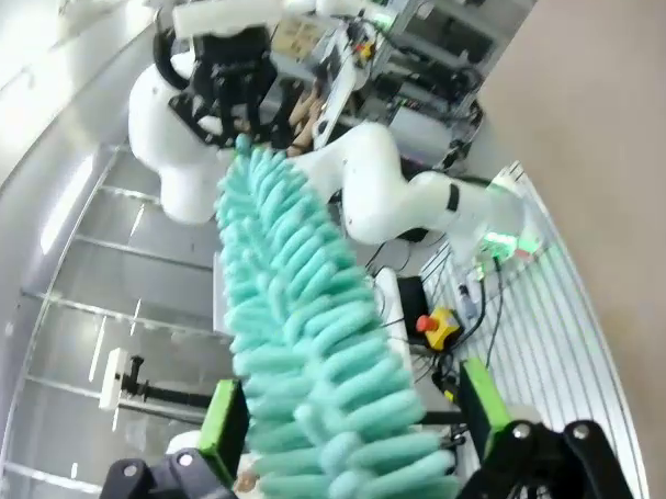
The distance from the camera to the point at (x=365, y=177) is sixty-six centimetres.
In camera coordinates, the point at (x=20, y=77) has a depth of one hundred sixty centimetres.
The point at (x=191, y=283) is at a depth of three hundred six centimetres.
Of the two, the point at (x=393, y=330) and the point at (x=463, y=111), the farther is the point at (x=463, y=111).
Measured from the camera, the point at (x=3, y=207) is one hundred eighty-four centimetres away.
The point at (x=358, y=26) lies at roughly two hundred thirteen centimetres from the camera.
The straight-line distance between the point at (x=3, y=207) and the point at (x=463, y=111) is two hundred eighty-nine centimetres.
